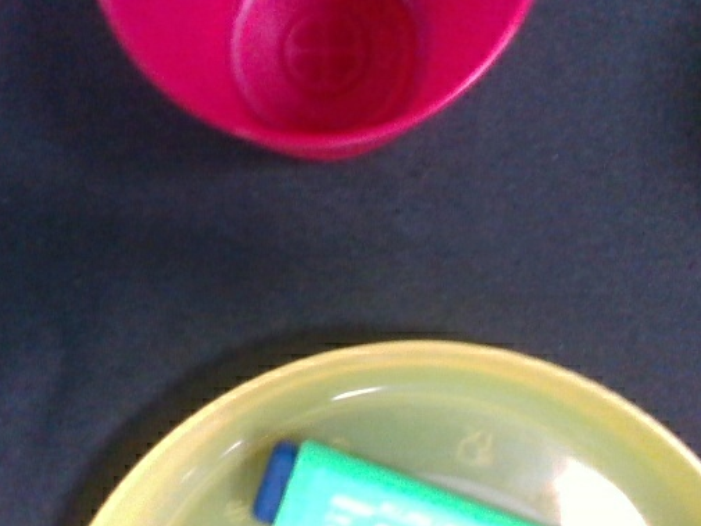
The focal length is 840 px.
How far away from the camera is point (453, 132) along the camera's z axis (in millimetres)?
227

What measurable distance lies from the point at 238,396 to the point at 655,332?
0.11 m

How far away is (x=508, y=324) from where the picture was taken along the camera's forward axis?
0.742 feet

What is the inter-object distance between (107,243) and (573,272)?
12.5 centimetres

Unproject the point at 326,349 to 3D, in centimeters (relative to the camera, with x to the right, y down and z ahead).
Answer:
(-0.6, 2.3, 22.5)

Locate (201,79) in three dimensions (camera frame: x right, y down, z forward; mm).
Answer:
(-34, -42, 193)

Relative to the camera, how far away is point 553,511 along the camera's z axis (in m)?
0.22

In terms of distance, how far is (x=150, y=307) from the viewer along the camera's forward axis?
22.5 cm

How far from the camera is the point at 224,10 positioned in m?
0.21

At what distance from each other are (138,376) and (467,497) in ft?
0.30

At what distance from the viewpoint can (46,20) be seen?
0.23m

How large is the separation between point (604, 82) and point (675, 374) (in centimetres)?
7.9

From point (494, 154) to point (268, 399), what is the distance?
0.09 metres

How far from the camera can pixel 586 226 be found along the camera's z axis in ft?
0.74

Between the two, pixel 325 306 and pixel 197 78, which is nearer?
pixel 197 78

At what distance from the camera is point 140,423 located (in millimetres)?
224

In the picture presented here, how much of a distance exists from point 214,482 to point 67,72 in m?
0.12

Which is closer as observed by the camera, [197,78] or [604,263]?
[197,78]

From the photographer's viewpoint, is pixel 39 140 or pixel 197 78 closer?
pixel 197 78

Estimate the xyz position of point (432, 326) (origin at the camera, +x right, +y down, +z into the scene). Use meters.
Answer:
(0.022, 0.017, 0.226)

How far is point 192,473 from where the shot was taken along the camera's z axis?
21.6cm
